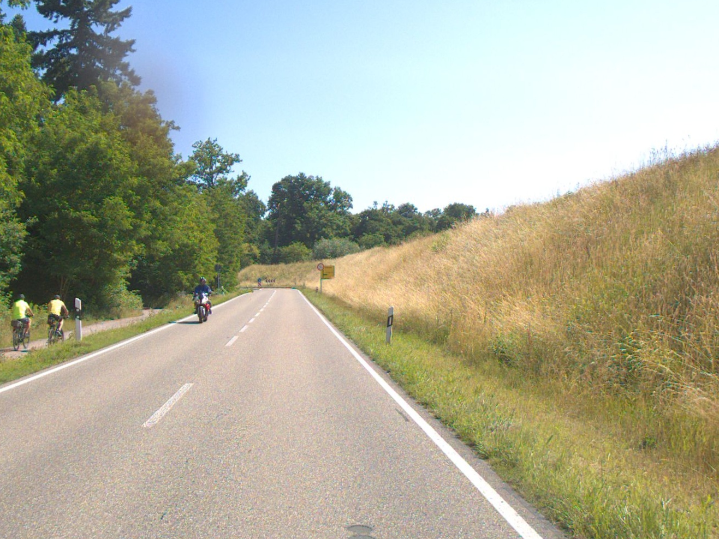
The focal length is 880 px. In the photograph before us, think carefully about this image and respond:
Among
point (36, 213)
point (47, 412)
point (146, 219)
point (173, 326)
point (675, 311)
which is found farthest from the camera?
point (146, 219)

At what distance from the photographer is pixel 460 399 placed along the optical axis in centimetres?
1088

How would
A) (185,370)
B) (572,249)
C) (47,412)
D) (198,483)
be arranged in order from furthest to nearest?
(572,249) > (185,370) > (47,412) > (198,483)

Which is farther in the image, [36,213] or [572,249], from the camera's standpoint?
[36,213]

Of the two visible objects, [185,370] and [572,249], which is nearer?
[185,370]

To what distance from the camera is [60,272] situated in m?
44.6

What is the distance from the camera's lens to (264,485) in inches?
263

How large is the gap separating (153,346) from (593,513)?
15818mm

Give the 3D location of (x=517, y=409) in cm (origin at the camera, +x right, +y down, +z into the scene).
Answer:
(182, 155, 1033)

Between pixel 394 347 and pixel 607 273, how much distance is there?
5340 millimetres

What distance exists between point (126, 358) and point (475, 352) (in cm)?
691

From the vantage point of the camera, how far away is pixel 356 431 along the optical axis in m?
9.05

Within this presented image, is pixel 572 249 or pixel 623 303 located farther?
pixel 572 249

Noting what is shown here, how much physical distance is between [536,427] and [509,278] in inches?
573

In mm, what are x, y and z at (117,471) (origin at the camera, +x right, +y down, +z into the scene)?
(-1932, 1536, 6922)

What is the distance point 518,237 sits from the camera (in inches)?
1126

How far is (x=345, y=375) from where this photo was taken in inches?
569

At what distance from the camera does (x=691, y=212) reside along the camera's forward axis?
16786 mm

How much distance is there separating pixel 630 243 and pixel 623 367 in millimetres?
6598

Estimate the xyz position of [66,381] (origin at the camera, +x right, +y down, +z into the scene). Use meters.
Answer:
(-4.50, 1.64, 13.31)

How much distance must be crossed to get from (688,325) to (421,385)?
141 inches

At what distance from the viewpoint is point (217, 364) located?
16160 millimetres

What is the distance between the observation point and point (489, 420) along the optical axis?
29.3ft
